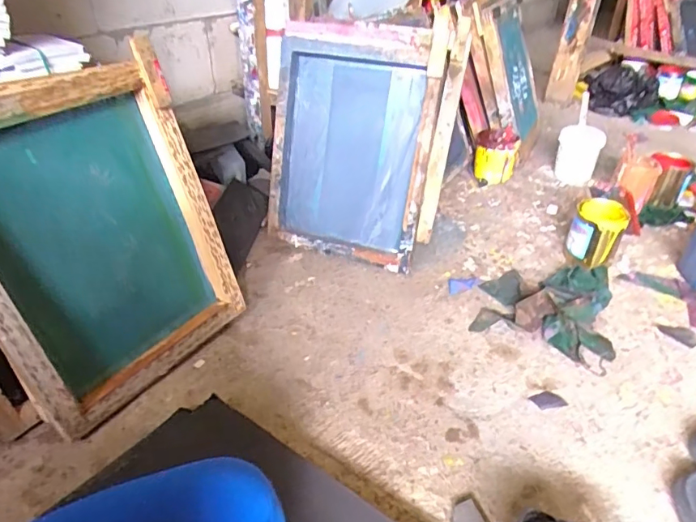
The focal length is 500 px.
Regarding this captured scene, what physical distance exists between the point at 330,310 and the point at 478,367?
307 millimetres

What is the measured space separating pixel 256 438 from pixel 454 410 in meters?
0.322

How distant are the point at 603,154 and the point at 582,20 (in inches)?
20.40

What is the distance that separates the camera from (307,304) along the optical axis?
3.355 ft

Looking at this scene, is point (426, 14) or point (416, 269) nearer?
point (416, 269)

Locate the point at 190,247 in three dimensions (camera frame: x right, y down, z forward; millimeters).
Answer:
(-285, -24, 905)

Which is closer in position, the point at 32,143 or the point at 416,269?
the point at 32,143

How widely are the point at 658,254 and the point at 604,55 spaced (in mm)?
1179

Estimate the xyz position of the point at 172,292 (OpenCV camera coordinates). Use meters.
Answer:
(-0.318, 0.056, 0.903)

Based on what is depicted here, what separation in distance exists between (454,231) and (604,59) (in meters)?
1.282

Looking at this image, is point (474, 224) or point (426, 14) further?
point (426, 14)

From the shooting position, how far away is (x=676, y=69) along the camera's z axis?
1.905m

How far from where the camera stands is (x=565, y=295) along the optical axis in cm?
98.9

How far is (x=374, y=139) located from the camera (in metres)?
1.074

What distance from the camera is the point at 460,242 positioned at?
3.915 feet

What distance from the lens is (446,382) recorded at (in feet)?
2.830

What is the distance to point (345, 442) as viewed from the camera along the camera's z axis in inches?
30.37

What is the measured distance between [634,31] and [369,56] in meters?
1.550

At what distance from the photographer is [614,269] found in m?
1.099

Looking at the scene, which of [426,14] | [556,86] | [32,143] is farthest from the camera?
[556,86]

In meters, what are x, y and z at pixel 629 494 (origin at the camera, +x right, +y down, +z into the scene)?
(0.395, 0.328, 0.700)

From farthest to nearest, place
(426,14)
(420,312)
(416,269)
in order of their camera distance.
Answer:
(426,14) → (416,269) → (420,312)

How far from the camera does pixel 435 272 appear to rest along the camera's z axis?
3.612ft
